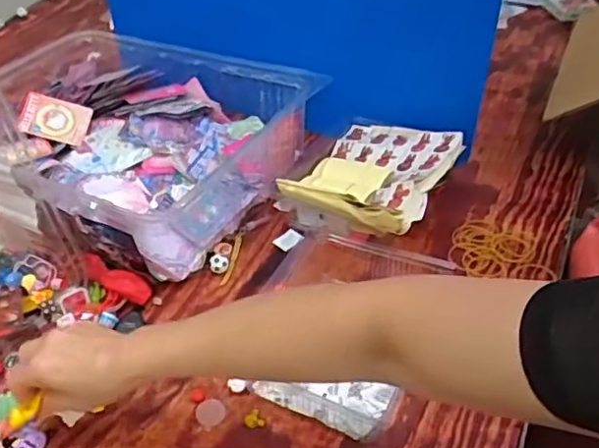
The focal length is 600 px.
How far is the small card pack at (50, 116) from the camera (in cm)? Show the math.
Edges: (20, 111), (88, 129)
True size ≈ 9.5 cm
Size in the image = √((88 - 20)² + (129 - 111)²) = 70 px
Distance from the camera = focal length × true size / size in the image = 600 × 9.5 / 70 = 81.4 cm
